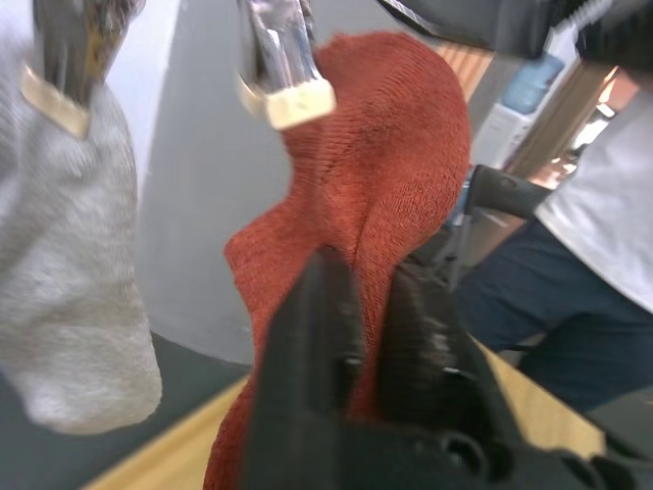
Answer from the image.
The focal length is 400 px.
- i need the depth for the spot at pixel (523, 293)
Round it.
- 29 inches
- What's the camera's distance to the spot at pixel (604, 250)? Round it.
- 26 inches
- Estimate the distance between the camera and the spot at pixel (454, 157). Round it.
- 4 inches
